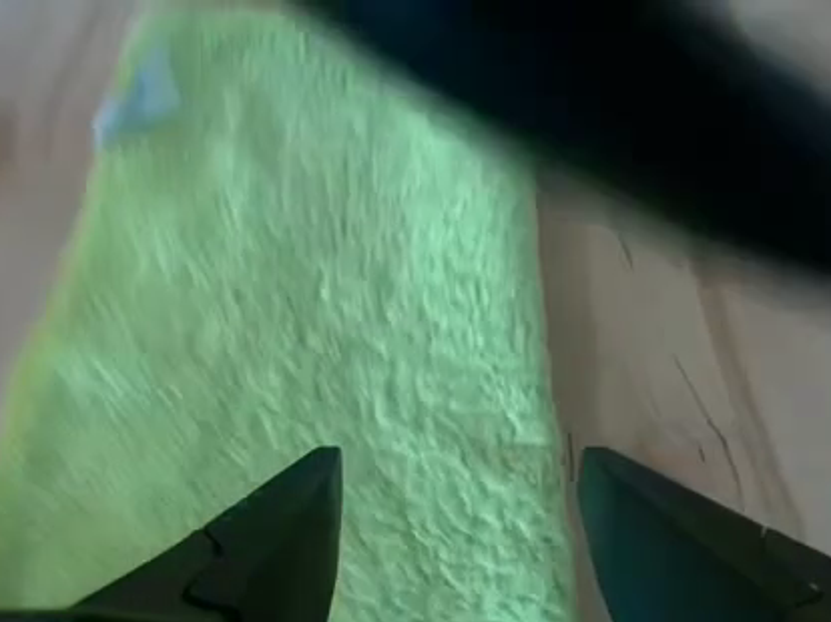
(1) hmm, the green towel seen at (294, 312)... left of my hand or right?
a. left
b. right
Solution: a
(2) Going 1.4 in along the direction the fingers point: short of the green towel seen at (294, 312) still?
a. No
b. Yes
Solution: b
